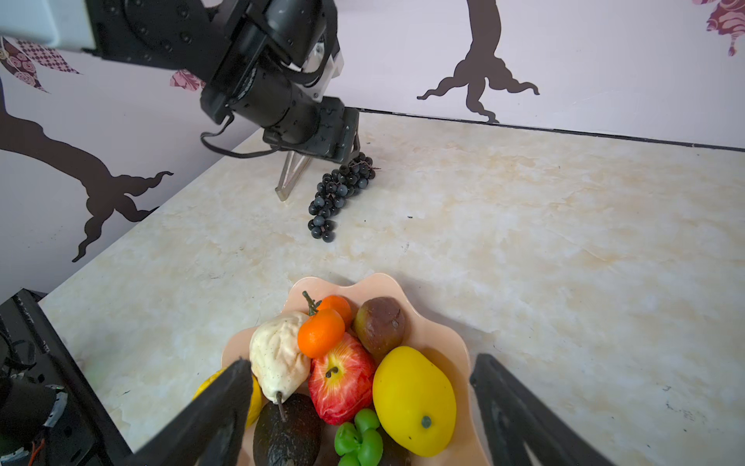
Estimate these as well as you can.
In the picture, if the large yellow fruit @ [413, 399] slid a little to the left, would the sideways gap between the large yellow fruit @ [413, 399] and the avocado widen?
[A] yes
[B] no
[B]
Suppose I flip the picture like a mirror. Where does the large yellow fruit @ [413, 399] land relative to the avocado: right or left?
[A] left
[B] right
[A]
